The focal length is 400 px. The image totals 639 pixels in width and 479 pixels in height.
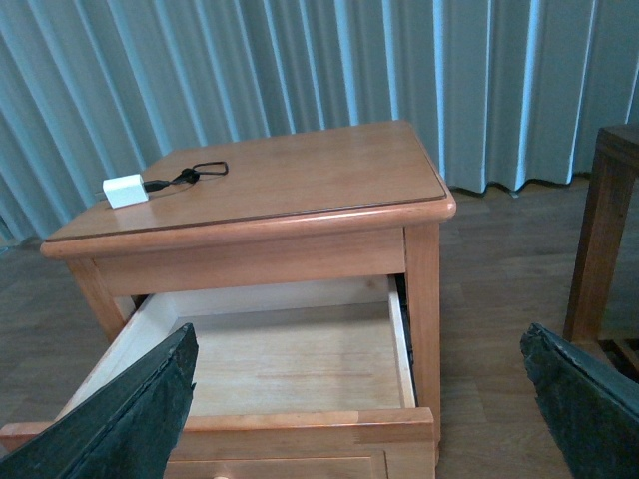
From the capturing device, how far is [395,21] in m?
1.29

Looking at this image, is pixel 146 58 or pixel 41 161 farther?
pixel 41 161

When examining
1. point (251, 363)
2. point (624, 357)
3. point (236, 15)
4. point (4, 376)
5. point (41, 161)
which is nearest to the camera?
point (251, 363)

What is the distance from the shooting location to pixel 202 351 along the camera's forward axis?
0.55 meters

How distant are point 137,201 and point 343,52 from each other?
104.7cm

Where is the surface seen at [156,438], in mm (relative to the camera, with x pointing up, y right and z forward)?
(-39, -33, 80)

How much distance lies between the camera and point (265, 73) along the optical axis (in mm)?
1399

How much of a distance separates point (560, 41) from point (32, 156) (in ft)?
6.49

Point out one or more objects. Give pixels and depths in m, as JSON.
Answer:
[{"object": "charger", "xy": [125, 191], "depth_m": 0.525}, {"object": "drawer", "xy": [291, 360], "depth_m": 0.513}]

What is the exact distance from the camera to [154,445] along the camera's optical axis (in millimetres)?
79

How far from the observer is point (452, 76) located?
4.437 ft

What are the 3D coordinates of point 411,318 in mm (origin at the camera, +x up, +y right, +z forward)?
(-92, 113, 489)

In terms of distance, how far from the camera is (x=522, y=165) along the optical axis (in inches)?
57.17

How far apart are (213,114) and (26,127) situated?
2.471 feet

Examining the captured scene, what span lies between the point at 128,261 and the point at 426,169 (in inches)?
15.06

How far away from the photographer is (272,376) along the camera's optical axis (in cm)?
49.6

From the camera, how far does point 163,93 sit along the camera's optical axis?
1461 millimetres

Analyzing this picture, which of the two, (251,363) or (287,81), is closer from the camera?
(251,363)
